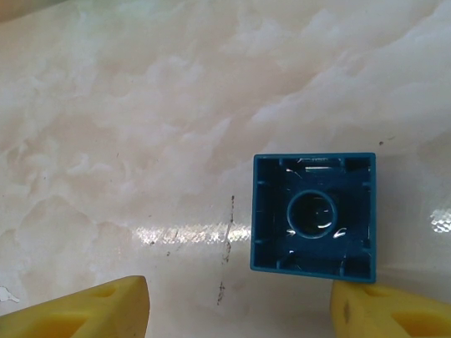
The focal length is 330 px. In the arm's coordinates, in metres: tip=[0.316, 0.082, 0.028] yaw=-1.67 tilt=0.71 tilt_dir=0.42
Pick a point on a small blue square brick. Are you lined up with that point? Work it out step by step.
Small blue square brick: pixel (313, 217)
Where the gripper would land, going straight down: (261, 281)
Error right in the image ≈ 0.020 m
Error up in the image ≈ 0.021 m
Image right, in the arm's axes = (cos(yaw), sin(yaw)) = (cos(-1.67), sin(-1.67)) = (-0.099, -0.995)
Image up, in the arm's axes = (-sin(yaw), cos(yaw)) = (0.995, -0.099)
Move = error right × image right + error up × image up = 0.020 × (-0.099, -0.995) + 0.021 × (0.995, -0.099) = (0.019, -0.022) m
Target = tip + move = (0.316, 0.082) + (0.019, -0.022) = (0.335, 0.060) m
Length of the move = √(0.019² + (-0.022)²) = 0.029 m
Lined up (within 0.02 m)? 0.029 ≥ 0.02, so no
